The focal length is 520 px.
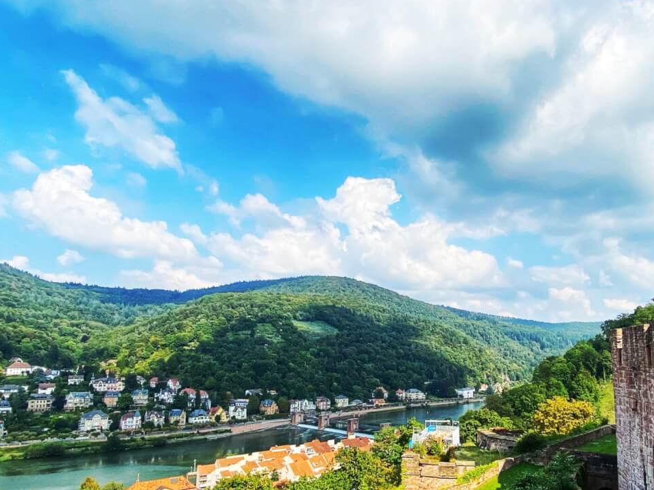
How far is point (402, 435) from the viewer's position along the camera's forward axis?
170 ft

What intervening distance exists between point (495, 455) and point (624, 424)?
21469 mm

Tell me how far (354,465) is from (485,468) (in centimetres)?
1132

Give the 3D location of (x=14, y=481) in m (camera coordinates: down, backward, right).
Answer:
(29.56, -67.56, -37.62)

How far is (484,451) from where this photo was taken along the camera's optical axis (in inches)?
1285

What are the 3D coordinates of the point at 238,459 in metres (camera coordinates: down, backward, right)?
(22.42, -53.43, -8.65)

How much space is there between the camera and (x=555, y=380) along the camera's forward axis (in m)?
51.4

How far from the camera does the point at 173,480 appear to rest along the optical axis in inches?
2010

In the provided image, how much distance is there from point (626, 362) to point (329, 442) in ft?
222

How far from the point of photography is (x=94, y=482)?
159 ft

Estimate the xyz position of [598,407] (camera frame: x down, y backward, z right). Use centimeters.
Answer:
(1629, -4686, 2746)

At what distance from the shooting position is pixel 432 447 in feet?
120

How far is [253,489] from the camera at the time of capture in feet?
67.0

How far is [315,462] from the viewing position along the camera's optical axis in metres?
48.8

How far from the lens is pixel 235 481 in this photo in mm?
21023
